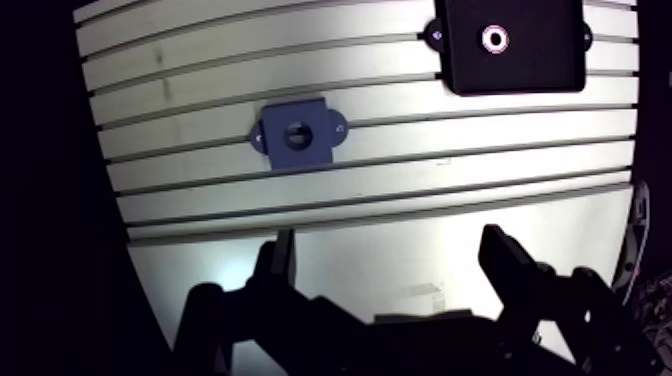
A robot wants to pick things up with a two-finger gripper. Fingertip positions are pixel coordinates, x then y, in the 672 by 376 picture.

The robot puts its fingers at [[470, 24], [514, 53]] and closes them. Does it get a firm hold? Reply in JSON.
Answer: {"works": true}

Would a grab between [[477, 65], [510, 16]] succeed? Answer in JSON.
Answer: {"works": true}

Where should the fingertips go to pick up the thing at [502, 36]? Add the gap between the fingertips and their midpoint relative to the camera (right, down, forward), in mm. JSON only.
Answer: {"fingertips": [[491, 16], [493, 61]], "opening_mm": 57, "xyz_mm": [209, -186, 407]}

